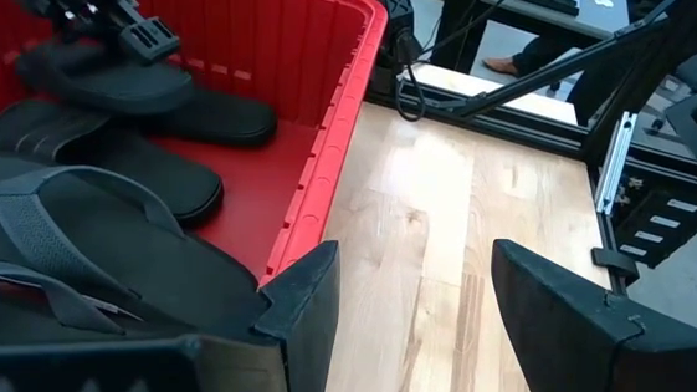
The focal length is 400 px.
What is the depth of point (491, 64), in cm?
268.1
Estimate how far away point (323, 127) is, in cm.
30.6
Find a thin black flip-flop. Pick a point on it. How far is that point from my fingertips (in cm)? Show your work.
Where the fingertips would meet: pixel (418, 253), depth ≈ 11.0 cm
Thin black flip-flop: pixel (50, 131), depth ≈ 40.6 cm
Ahead = object depth - fingertip depth = 40.6 - 11.0 = 29.6 cm
Right of the fingertips ≈ -34.8 cm
Down from the fingertips ≈ -7.2 cm
Total distance = √(ahead² + right² + down²) = √(29.6² + (-34.8)² + (-7.2)²) = 46.2 cm
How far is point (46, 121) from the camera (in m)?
0.422
